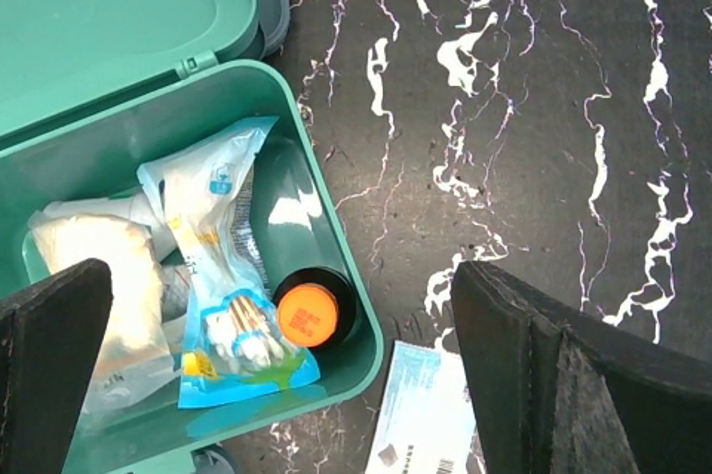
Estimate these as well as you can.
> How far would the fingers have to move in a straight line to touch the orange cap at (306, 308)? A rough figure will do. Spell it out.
One hundred twenty-nine millimetres.
